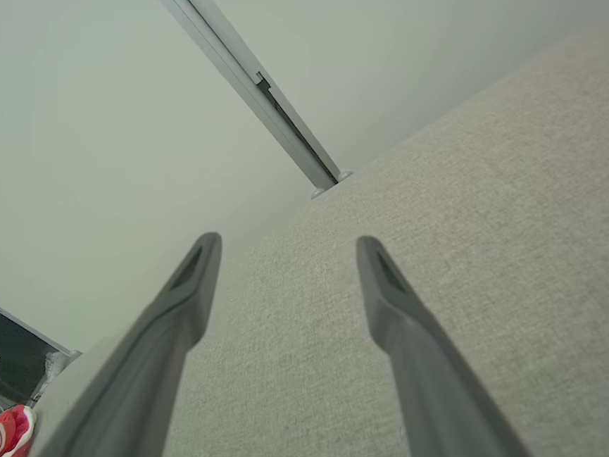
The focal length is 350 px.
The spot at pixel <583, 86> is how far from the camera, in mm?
Roughly 275mm.
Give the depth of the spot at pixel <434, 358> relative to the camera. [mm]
Roughly 70mm.
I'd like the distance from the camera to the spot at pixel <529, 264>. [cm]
Roughly 19.4cm.
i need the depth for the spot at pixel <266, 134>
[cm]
Roughly 69.0cm.
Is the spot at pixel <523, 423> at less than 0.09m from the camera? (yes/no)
No.
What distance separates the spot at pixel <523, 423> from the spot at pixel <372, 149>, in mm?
Roughly 603mm.
